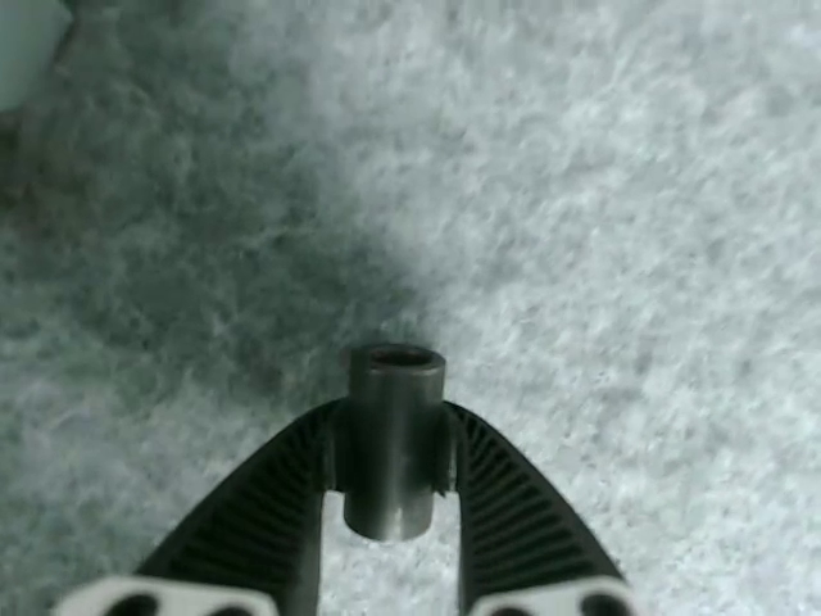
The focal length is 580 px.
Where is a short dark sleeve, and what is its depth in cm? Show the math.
Pixel: (397, 385)
Edges: (393, 344), (393, 538)
Apparent span = 538 - 344 = 194 px
True span ≈ 3.6 cm
Depth = focal length × true span / apparent span = 580 × 3.6 / 194 = 10.8 cm
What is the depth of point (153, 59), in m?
0.117
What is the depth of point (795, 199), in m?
0.141
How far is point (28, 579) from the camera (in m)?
0.121
